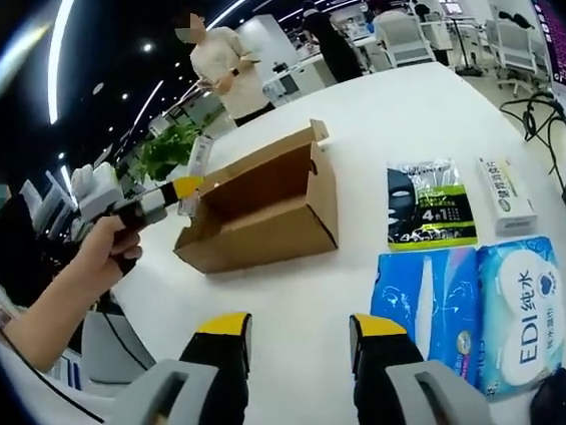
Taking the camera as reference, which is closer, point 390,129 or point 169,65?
point 390,129

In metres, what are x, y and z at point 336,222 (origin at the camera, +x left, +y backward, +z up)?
(-0.077, -0.299, -0.014)

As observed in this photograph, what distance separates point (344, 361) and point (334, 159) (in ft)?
1.219

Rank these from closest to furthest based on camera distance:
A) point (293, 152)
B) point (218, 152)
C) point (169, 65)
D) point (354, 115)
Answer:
1. point (293, 152)
2. point (354, 115)
3. point (218, 152)
4. point (169, 65)

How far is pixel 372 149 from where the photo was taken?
381 millimetres

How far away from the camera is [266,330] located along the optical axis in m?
0.251

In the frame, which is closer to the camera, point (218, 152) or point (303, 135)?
point (303, 135)

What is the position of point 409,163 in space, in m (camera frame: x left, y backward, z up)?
(-0.208, -0.300, 0.084)

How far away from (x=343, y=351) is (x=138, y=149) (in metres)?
6.571

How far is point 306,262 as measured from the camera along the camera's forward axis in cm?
29.4

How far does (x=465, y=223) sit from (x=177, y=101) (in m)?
6.429

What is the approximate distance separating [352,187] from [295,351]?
0.266m

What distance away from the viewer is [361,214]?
29.5 cm

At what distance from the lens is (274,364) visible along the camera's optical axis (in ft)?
0.689

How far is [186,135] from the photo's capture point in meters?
0.814

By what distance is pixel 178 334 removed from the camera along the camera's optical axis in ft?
1.095

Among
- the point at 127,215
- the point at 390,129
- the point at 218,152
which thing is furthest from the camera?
the point at 218,152

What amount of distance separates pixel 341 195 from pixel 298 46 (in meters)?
6.015

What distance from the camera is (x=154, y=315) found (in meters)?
0.424

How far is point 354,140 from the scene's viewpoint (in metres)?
0.437

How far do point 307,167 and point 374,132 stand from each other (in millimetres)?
194

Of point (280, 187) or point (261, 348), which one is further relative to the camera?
point (280, 187)

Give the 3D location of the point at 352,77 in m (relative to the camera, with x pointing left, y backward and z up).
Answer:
(-0.848, -2.187, 1.735)
